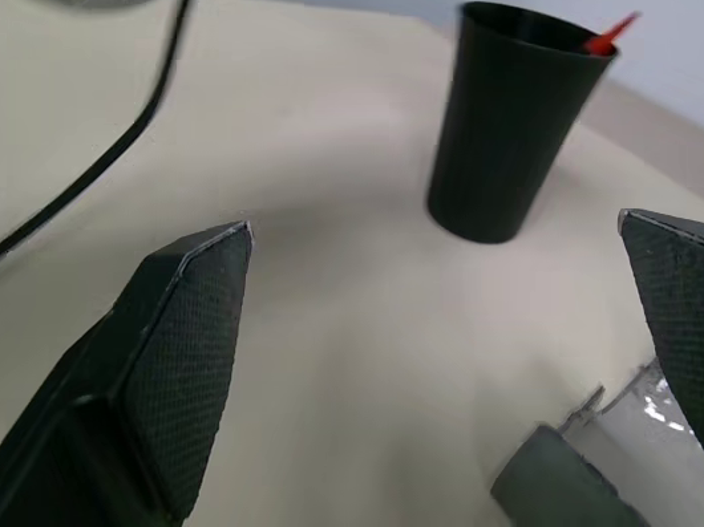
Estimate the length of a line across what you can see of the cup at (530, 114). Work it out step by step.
True size ≈ 12.7 cm
Edges: (508, 240), (548, 15)
Size in pixels = √((548 - 508)² + (240 - 15)²) = 229 px
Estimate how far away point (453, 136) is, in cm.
27.0
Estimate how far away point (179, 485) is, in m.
0.067
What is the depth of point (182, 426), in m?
0.068
